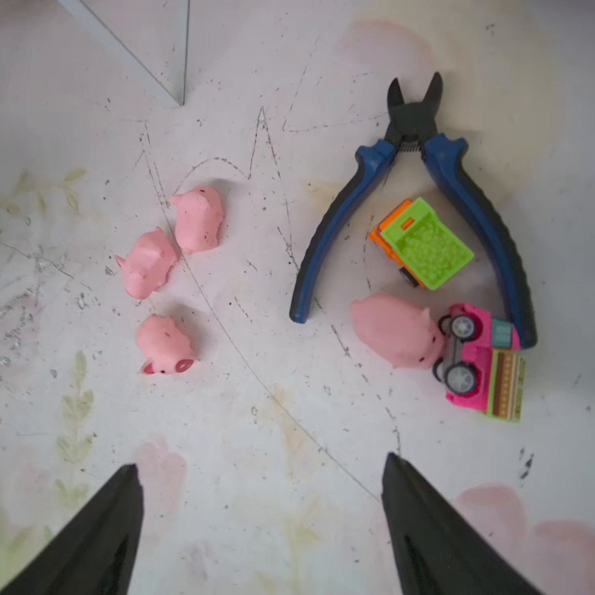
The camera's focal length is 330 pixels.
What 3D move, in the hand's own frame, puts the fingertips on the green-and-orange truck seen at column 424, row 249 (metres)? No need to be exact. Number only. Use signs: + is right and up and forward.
+0.08, +0.03, +0.10
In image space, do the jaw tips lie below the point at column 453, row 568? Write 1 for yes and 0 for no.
0
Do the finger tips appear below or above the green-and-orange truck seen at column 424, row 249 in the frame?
below
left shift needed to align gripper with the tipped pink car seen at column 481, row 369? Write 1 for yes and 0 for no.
0
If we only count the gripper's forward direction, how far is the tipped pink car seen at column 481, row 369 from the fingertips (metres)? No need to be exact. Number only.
0.06
